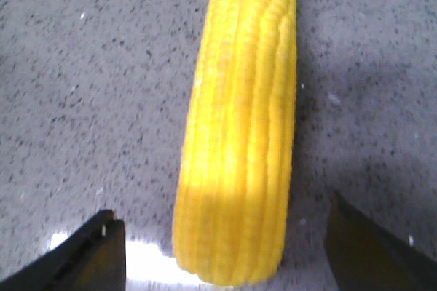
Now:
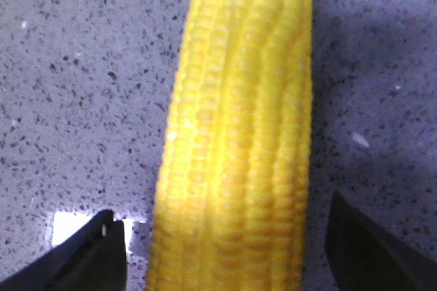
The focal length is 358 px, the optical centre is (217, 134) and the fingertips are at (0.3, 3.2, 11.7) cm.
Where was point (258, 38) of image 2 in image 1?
[259, 10]
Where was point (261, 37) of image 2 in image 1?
[261, 10]
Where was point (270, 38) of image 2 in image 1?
[267, 11]
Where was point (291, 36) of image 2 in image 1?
[282, 11]
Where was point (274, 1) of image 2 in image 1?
out of view
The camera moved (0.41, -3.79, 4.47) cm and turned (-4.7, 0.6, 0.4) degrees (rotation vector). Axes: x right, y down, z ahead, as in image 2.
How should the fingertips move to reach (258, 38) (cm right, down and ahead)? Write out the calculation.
Match in image 1: (259, 10)
Lens distortion: small
Corrected for the turn = (259, 10) rotated by (4.7, -0.6, -0.4) degrees = (256, -24)
Shift in y = -24 - 38 = -62 px
Pixels from centre = -24 - 134 = -158 px
Depth = (focal length * move down - pixels from centre * move ahead) / shift = (358 * (-3.79) - (-158) * 4.47) / (-62) = (-1356.82 - (-706.26)) / (-62) = -650.56 / (-62) = 10.5 cm
Right of the camera = (x - centre x) * depth / focal length = (258 - 217) * 10.5 / 358 = 1.2 cm
Down from the camera = (y - centre y) * depth / focal length = (38 - 134) * 10.5 / 358 = -2.8 cm
From the fingertips = (right, down, depth) - fingertips = (1.2, -2.8, 10.5) - (0.3, 3.2, 11.7) = (0.9, -6.0, -1.2) cm
Between the fingers? no
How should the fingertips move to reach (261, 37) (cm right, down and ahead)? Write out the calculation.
Match in image 1: (261, 10)
Lens distortion: small
Corrected for the turn = (261, 10) rotated by (4.7, -0.6, -0.4) degrees = (258, -24)
Shift in y = -24 - 37 = -61 px
Pixels from centre = -24 - 134 = -158 px
Depth = (focal length * move down - pixels from centre * move ahead) / shift = (358 * (-3.79) - (-158) * 4.47) / (-61) = (-1356.82 - (-706.26)) / (-61) = -650.56 / (-61) = 10.7 cm
Right of the camera = (x - centre x) * depth / focal length = (261 - 217) * 10.7 / 358 = 1.3 cm
Down from the camera = (y - centre y) * depth / focal length = (37 - 134) * 10.7 / 358 = -2.9 cm
From the fingertips = (right, down, depth) - fingertips = (1.3, -2.9, 10.7) - (0.3, 3.2, 11.7) = (1.0, -6.1, -1.0) cm
Between the fingers? no
